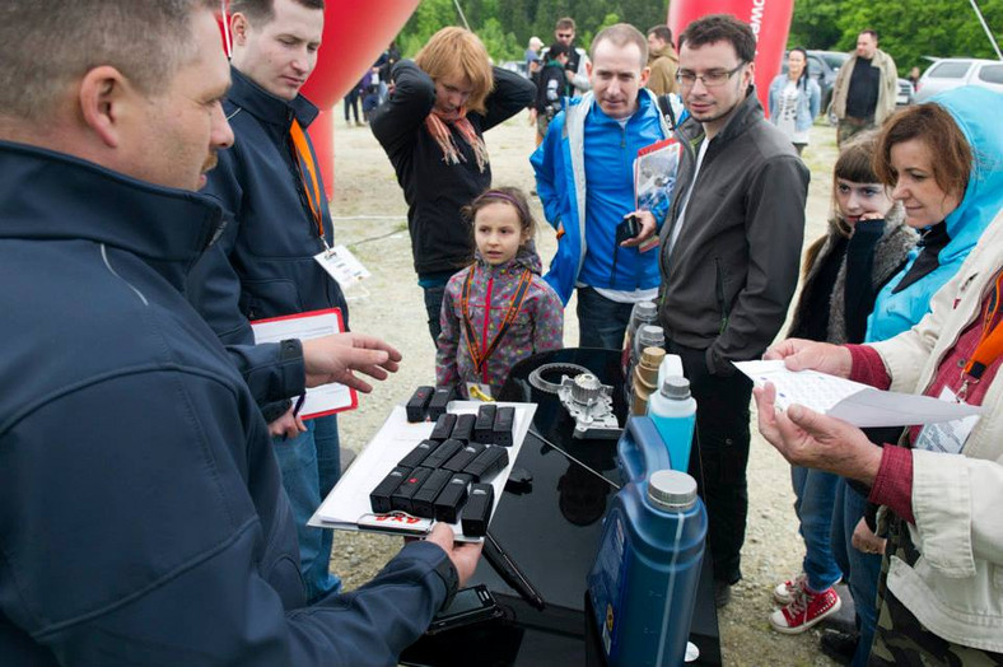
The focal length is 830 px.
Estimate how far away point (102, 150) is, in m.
1.107
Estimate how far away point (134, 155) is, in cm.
112.5
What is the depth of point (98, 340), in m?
1.006
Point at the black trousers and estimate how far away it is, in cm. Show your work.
Pixel: (721, 456)
Edge pixels: (705, 351), (733, 581)
Size in pixels = sqrt((733 - 705)**2 + (581 - 351)**2) = 232 px
Real size ~ 67.3 cm
Depth = focal length * real size / size in pixels = 830 * 67.3 / 232 = 240.8 cm
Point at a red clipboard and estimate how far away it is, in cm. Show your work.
Pixel: (308, 331)
Edge pixels: (290, 315), (339, 411)
Size in pixels = sqrt((339 - 290)**2 + (411 - 315)**2) = 108 px
Real size ~ 26.7 cm
Depth = focal length * real size / size in pixels = 830 * 26.7 / 108 = 205.2 cm
